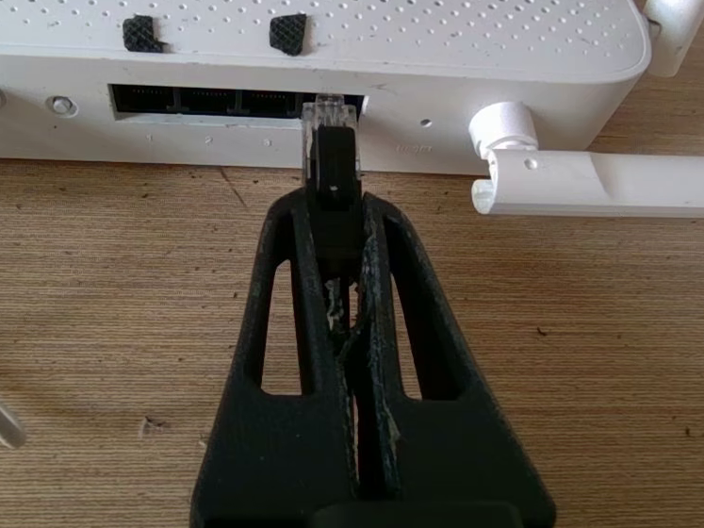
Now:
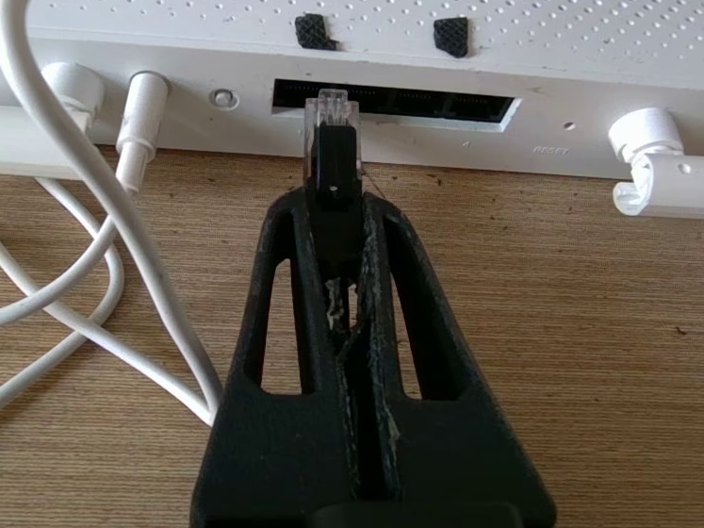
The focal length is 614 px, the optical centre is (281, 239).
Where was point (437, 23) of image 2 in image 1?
[274, 20]
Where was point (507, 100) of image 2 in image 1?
[358, 98]
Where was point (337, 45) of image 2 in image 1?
[165, 47]
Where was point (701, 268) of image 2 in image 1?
[570, 266]
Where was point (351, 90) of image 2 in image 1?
[194, 93]
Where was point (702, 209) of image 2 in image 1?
[550, 206]
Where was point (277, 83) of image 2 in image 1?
[113, 88]
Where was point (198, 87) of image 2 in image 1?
[32, 94]
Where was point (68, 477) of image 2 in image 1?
out of view
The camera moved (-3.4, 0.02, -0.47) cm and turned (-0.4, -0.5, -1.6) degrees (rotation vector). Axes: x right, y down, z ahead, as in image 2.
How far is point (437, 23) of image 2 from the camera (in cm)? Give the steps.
Same point in image 1: (274, 20)
Lens distortion: small
Corrected for the turn = (274, 20) rotated by (0.4, 0.5, 1.6) degrees = (286, 15)
Shift in x = 286 − 437 = -151 px
Pixels from centre = 286 − 281 = 5 px
Depth = (focal length × move right − pixels from centre × move ahead) / shift = (614 × (-3.4) − 5 × (-0.47)) / (-151) = (-2087.6 − (-2.35)) / (-151) = -2085.25 / (-151) = 13.8 cm
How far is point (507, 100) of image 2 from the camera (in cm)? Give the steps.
Same point in image 1: (358, 98)
Lens distortion: small
Corrected for the turn = (358, 98) rotated by (0.4, 0.5, 1.6) degrees = (368, 96)
Shift in x = 368 − 507 = -139 px
Pixels from centre = 368 − 281 = 87 px
Depth = (focal length × move right − pixels from centre × move ahead) / shift = (614 × (-3.4) − 87 × (-0.47)) / (-139) = (-2087.6 − (-40.89)) / (-139) = -2046.71 / (-139) = 14.7 cm
